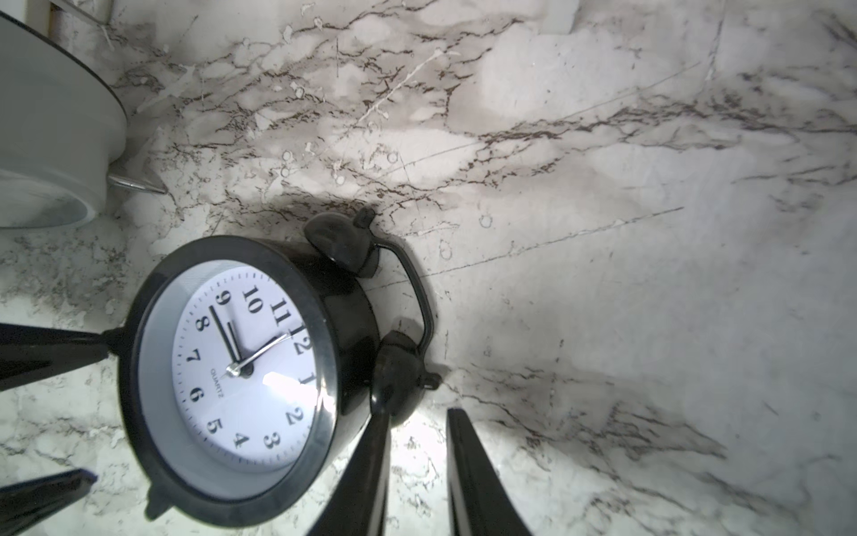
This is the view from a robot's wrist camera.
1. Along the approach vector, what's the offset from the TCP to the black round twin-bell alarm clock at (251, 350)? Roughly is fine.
4 cm
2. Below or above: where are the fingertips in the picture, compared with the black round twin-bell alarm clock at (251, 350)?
Below
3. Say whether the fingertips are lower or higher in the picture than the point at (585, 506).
Higher
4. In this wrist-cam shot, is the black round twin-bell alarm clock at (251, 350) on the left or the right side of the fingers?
Left
